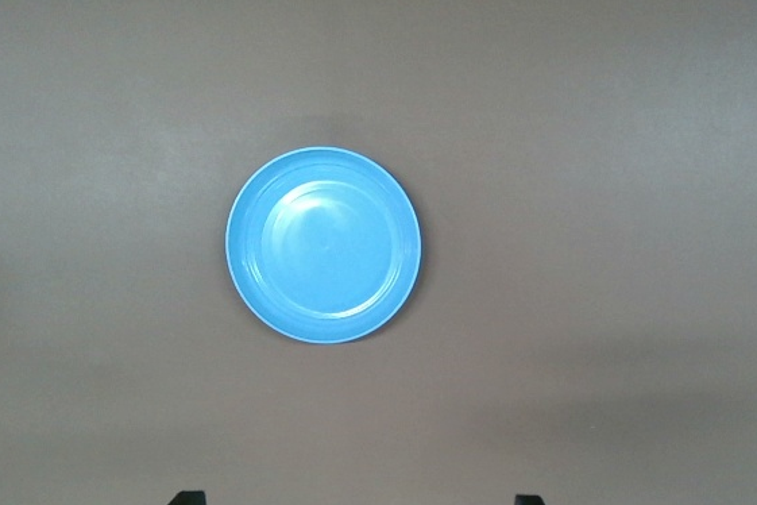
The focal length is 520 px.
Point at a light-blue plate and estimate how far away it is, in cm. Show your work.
Location: (323, 232)
Opposite edges: (323, 147), (323, 342)
Size in the image = 342 - 147 = 195 px
Real size ≈ 19.9 cm
Depth = focal length * real size / size in the image = 520 * 19.9 / 195 = 53.1 cm
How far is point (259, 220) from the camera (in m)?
0.540
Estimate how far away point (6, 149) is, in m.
0.542
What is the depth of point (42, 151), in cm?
54.2
